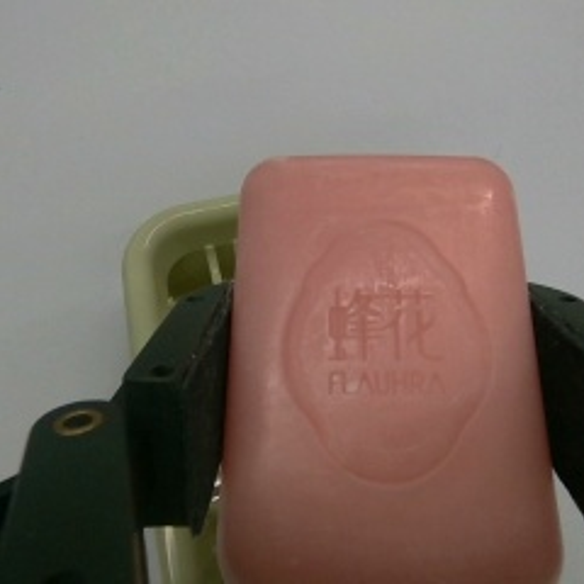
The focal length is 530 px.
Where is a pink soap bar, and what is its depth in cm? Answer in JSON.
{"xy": [388, 465], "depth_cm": 7.0}
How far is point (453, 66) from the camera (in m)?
0.24
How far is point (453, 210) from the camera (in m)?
0.08
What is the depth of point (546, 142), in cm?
22.2
